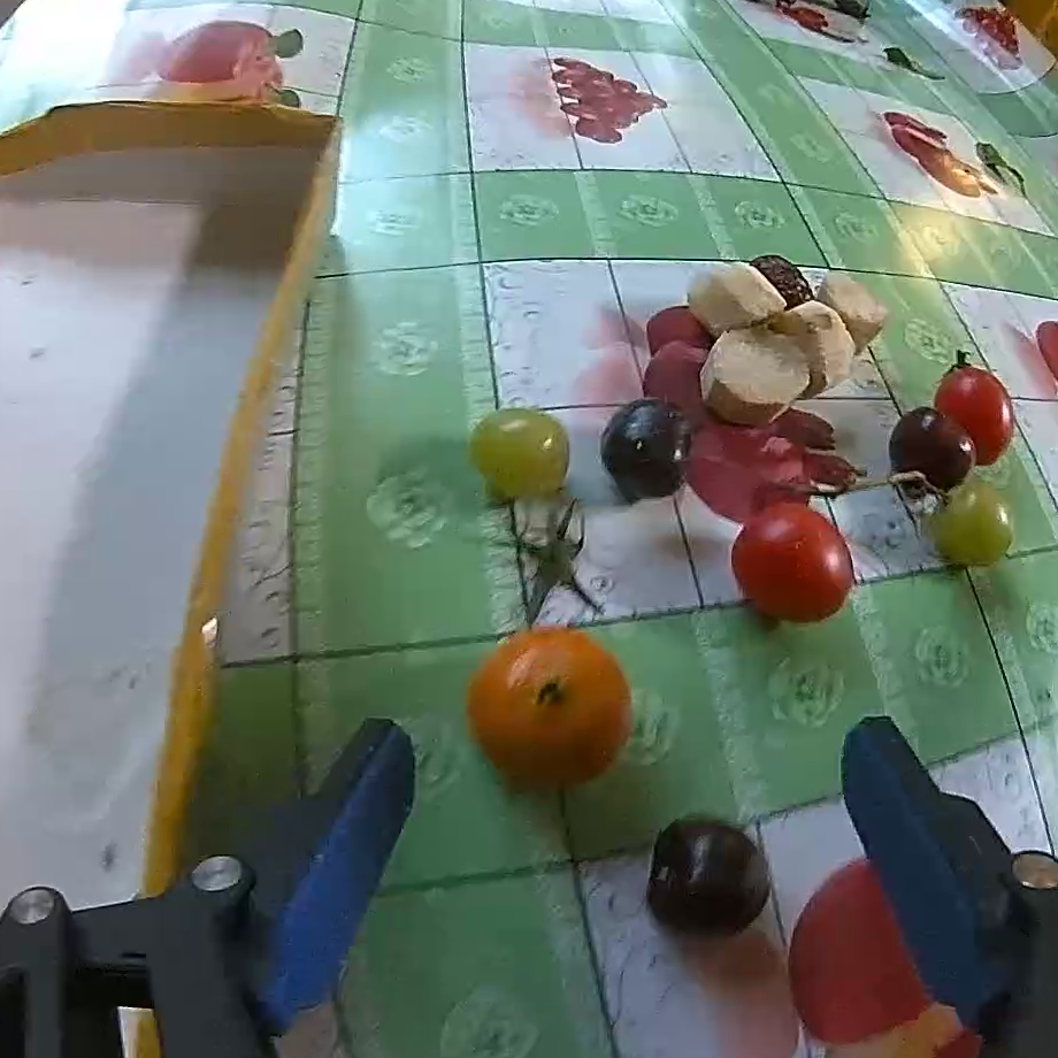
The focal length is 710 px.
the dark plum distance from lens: 14 centimeters
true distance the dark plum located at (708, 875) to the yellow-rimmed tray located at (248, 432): 14 centimeters
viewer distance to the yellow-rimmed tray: 15 centimeters
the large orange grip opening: 3 centimeters
